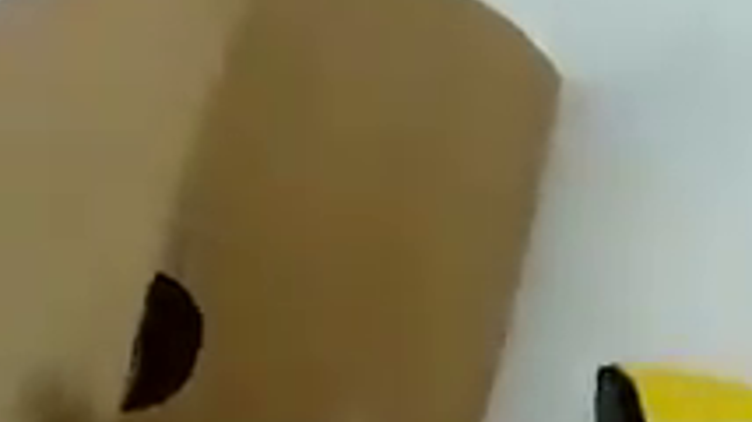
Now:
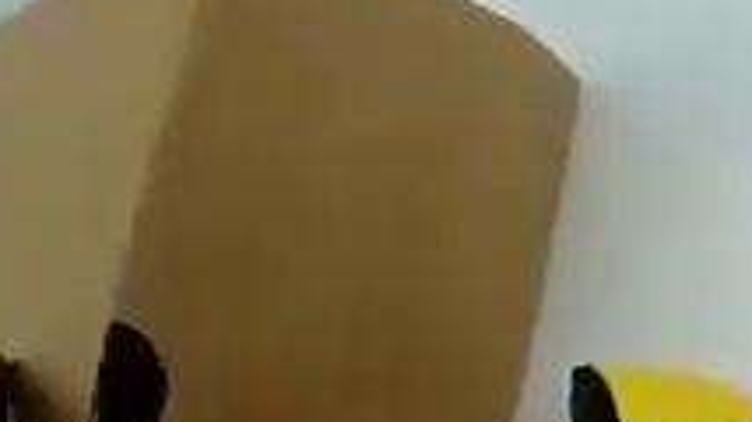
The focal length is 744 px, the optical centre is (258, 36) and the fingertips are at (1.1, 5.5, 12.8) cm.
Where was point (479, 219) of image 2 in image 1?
[467, 212]
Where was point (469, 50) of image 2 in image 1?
[469, 47]
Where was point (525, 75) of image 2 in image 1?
[515, 71]
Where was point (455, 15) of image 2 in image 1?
[461, 12]
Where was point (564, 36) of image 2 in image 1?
[546, 33]
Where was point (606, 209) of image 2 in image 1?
[580, 204]
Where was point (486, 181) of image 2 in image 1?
[476, 175]
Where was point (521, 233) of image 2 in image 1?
[502, 224]
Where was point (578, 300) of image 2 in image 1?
[557, 289]
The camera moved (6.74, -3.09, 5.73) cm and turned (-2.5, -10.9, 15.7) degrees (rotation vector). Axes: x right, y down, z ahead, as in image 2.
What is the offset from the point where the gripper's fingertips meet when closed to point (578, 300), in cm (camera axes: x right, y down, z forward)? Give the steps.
Match in image 1: (557, 289)
Lens distortion: too large to triangulate
Depth ~ 13.5 cm
Right of the camera ~ 6.5 cm
Down from the camera ~ 5.4 cm
Offset = (right, down, depth) - fingertips = (6.5, 5.4, 13.5) - (1.1, 5.5, 12.8) = (5.4, -0.1, 0.7) cm
Between the fingers? no
